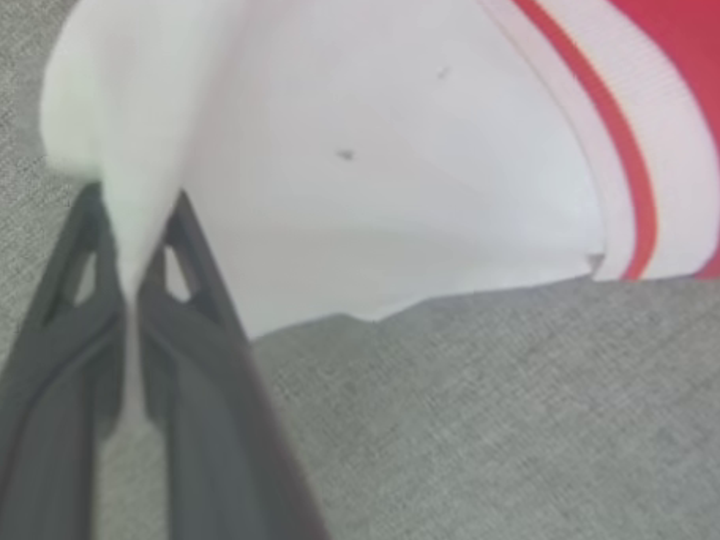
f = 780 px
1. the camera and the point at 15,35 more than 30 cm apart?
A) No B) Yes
A
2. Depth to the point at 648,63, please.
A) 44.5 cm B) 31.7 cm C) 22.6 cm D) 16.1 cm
D
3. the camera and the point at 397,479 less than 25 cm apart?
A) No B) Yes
B
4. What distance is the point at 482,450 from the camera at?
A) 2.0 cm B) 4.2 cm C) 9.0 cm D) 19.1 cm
D
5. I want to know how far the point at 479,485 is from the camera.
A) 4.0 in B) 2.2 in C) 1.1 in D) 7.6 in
D
